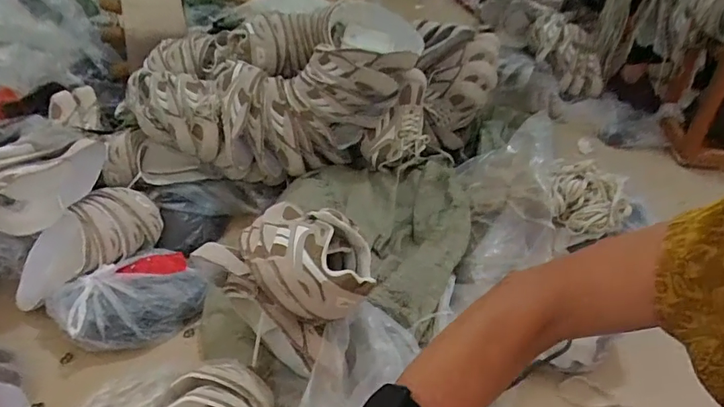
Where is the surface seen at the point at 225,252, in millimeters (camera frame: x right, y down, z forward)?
(-213, 76, 722)

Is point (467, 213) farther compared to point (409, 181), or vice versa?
point (409, 181)

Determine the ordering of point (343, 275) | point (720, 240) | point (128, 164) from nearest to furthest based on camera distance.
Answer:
point (720, 240)
point (343, 275)
point (128, 164)

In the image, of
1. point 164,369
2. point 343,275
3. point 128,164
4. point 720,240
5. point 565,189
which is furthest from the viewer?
point 128,164

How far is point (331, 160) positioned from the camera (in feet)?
3.796

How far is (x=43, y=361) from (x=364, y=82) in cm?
82.8

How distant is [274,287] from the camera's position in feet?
2.254

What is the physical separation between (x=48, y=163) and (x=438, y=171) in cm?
80.5

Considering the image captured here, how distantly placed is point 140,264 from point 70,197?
7.52 inches

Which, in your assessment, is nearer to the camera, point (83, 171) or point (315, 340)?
point (315, 340)

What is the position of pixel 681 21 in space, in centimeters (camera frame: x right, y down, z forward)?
(93.2, -53.2, 135.4)

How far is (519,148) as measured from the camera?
39.20 inches

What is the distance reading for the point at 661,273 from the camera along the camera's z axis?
0.258 meters

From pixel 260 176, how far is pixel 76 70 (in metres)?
0.718

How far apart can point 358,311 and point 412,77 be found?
0.608 m

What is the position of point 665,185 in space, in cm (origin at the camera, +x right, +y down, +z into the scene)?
(85.3, -5.0, 130.4)

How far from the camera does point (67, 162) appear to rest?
2.970 feet

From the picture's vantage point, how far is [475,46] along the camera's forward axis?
4.481ft

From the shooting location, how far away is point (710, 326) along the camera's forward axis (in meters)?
0.247

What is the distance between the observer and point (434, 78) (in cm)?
134.5

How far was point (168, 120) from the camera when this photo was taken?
108.7 cm

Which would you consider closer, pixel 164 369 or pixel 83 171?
pixel 164 369

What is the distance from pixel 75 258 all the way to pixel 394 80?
2.555ft
